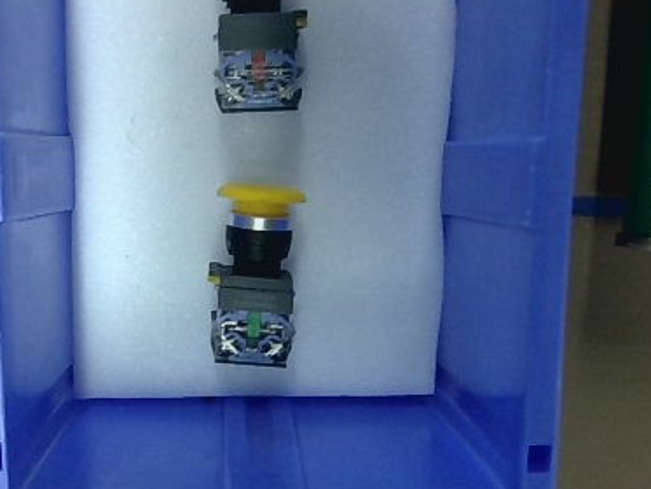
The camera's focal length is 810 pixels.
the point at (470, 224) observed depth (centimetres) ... 35.0
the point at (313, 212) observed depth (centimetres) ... 36.4
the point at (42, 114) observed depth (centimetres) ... 32.2
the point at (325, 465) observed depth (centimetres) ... 32.4
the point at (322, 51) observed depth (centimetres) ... 35.6
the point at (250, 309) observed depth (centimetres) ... 34.4
